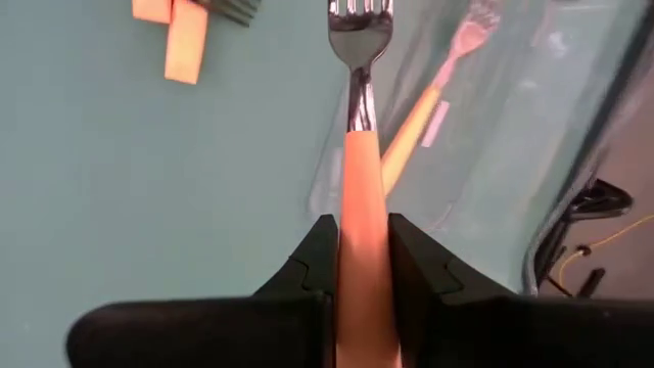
Looking at the spot at pixel (440, 329) and the orange-handled fork near (360, 153), what sits nearer the lens is the spot at pixel (440, 329).
Looking at the spot at pixel (394, 327) and the spot at pixel (644, 251), what sits nearer the lens is the spot at pixel (394, 327).
Looking at the spot at pixel (259, 31) and the spot at pixel (540, 47), what sits nearer the lens is the spot at pixel (259, 31).
The photo places the spot at pixel (149, 141) at a depth of 21.3 centimeters.
